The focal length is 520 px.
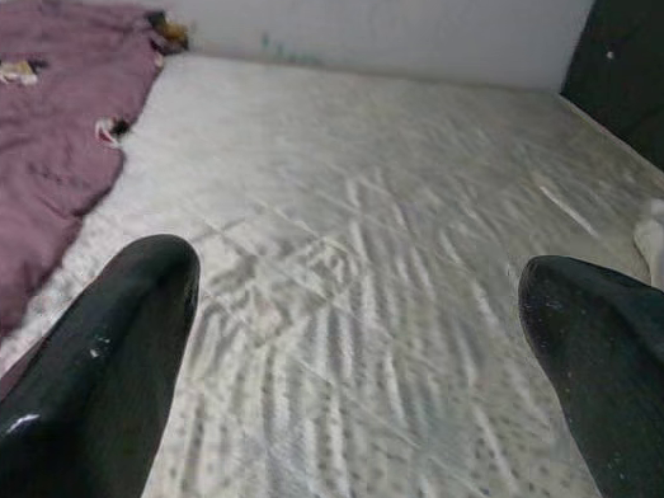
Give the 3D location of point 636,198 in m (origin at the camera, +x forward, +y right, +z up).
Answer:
(0.963, 0.572, 0.094)

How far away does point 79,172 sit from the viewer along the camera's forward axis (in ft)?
2.405

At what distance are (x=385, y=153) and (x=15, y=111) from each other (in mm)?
635

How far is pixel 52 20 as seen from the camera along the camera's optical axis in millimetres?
1119

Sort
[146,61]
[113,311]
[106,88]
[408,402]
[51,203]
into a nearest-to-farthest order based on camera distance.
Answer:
1. [113,311]
2. [408,402]
3. [51,203]
4. [106,88]
5. [146,61]

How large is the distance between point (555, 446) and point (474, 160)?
0.622 m

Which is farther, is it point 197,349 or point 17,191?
point 17,191

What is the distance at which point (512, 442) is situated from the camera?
0.482m

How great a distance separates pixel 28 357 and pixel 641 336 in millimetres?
80

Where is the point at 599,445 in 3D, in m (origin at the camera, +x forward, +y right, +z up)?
(0.079, 0.041, -0.030)

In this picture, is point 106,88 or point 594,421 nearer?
point 594,421

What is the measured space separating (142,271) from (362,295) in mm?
549

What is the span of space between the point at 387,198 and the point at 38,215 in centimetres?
49.2

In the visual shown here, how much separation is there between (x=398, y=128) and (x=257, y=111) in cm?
29.0

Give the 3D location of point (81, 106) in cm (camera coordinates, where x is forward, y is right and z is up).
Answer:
(88.1, -43.2, 24.7)

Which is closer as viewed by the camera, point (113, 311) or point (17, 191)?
point (113, 311)

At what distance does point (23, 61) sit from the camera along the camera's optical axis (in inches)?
38.81

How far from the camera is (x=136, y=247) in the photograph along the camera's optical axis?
0.297 ft

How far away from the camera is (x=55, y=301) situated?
55.0cm

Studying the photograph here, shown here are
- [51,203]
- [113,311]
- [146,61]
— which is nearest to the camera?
[113,311]

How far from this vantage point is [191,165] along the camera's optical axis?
818mm

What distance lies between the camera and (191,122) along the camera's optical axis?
947 millimetres

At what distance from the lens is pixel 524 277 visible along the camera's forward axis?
101mm
